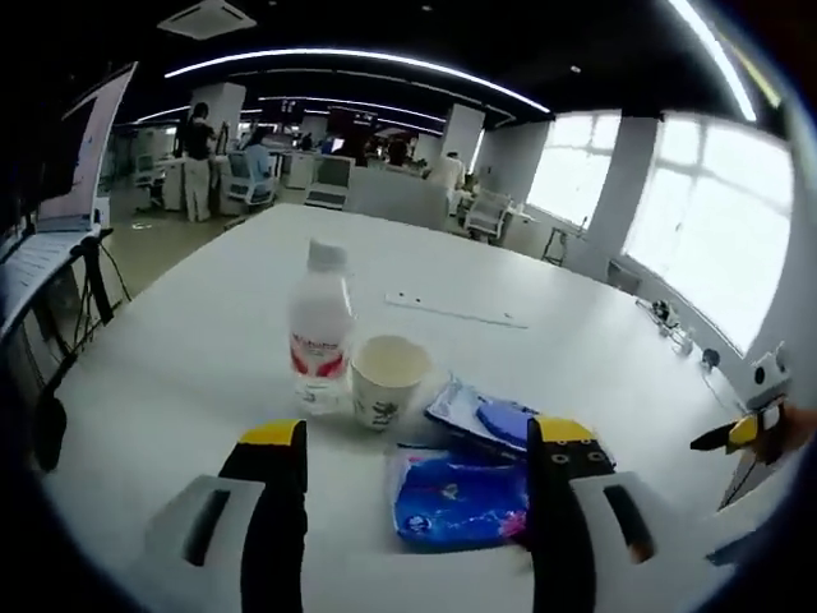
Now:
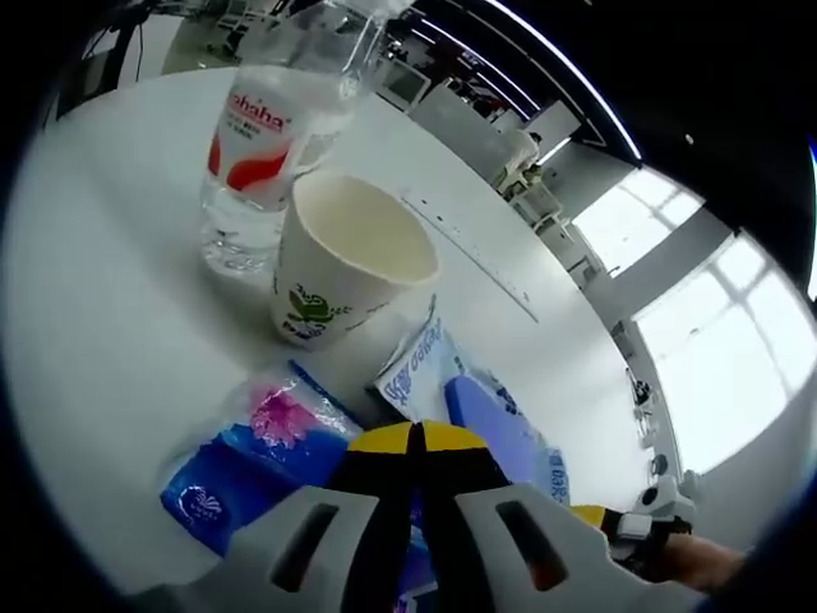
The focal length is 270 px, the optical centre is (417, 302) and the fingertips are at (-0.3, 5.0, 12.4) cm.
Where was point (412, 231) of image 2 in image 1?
[411, 348]
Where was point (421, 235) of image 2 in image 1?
[416, 348]
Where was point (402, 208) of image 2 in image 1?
[400, 338]
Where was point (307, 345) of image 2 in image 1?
[388, 426]
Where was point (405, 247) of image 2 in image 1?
[412, 359]
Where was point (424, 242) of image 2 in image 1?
[419, 349]
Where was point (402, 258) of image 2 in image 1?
[414, 365]
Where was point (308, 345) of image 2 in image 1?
[389, 425]
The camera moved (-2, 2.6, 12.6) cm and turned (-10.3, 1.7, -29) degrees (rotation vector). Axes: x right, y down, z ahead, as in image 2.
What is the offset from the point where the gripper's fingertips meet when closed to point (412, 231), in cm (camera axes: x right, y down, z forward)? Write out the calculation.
Same point in image 1: (411, 348)
Lens distortion: small
Without the rotation = (411, 348) rotated by (10.3, -1.7, 29) degrees = (394, 291)
Disparity in y = 291 − 231 = 60 px
Pixels from centre = 291 − 302 = -11 px
Depth = (focal length × move down − pixels from centre × move ahead) / disparity = (270 × 2.6 − (-11) × 12.6) / 60 = (702 − (-138.6)) / 60 = 840.6 / 60 = 14.0 cm
Right of the camera = (x − centre x) × depth / focal length = (412 − 417) × 14.0 / 270 = -0.3 cm
Down from the camera = (y − centre y) × depth / focal length = (231 − 302) × 14.0 / 270 = -3.7 cm
From the fingertips = (right, down, depth) − fingertips = (-0.3, -3.7, 14.0) − (-0.3, 5.0, 12.4) = (0.0, -8.7, 1.6) cm
Is that point where the fingertips would close? no
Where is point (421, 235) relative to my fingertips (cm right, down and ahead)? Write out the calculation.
Same point in image 1: (416, 348)
Lens distortion: small
Without the rotation = (416, 348) rotated by (10.3, -1.7, 29) degrees = (398, 293)
Disparity in y = 293 − 235 = 58 px
Pixels from centre = 293 − 302 = -9 px
Depth = (focal length × move down − pixels from centre × move ahead) / disparity = (270 × 2.6 − (-9) × 12.6) / 58 = (702 − (-113.4)) / 58 = 815.4 / 58 = 14.1 cm
Right of the camera = (x − centre x) × depth / focal length = (421 − 417) × 14.1 / 270 = 0.2 cm
Down from the camera = (y − centre y) × depth / focal length = (235 − 302) × 14.1 / 270 = -3.5 cm
From the fingertips = (right, down, depth) − fingertips = (0.2, -3.5, 14.1) − (-0.3, 5.0, 12.4) = (0.5, -8.5, 1.7) cm
Is that point where the fingertips would close? no
